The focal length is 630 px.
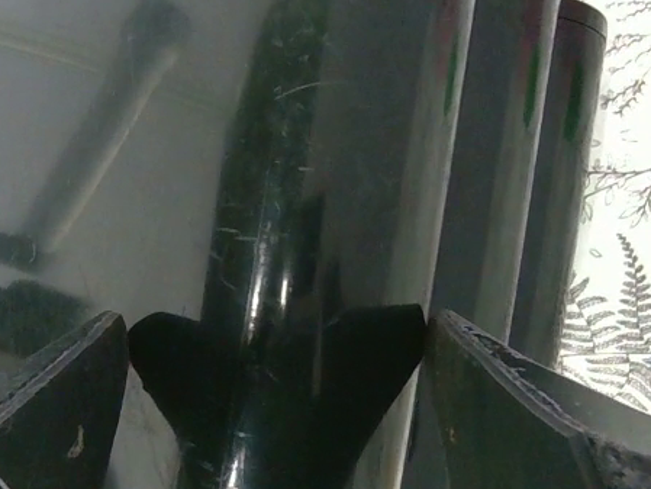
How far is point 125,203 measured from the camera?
15.2 centimetres

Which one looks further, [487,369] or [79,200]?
[79,200]

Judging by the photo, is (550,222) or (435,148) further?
(550,222)

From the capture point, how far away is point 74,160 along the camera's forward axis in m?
0.168

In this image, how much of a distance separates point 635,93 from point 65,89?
220 millimetres

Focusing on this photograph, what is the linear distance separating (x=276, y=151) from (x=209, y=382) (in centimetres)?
4.8

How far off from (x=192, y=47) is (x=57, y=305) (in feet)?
0.263

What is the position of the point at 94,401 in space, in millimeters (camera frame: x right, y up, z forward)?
(-45, -31, 119)

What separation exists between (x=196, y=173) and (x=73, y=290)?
0.181 ft

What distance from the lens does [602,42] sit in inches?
10.42

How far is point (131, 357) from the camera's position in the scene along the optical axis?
14.4 centimetres

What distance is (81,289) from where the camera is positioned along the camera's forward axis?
0.161 m

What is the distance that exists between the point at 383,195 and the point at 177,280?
0.049 metres

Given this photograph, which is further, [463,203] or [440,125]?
[463,203]

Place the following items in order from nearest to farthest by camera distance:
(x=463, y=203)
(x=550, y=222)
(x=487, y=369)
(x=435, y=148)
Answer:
1. (x=487, y=369)
2. (x=435, y=148)
3. (x=463, y=203)
4. (x=550, y=222)

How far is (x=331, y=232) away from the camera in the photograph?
0.396ft

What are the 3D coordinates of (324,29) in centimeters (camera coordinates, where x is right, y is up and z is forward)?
(0.0, 4.1, 12.1)

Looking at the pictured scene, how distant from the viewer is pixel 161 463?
0.133m

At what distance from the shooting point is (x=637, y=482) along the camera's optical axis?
6.4 centimetres

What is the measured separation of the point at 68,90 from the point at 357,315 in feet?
0.359

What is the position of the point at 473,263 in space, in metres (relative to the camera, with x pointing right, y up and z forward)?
(0.047, -0.006, 0.205)

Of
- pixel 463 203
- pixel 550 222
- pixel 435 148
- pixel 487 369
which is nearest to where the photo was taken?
pixel 487 369

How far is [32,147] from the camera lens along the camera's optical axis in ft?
0.601
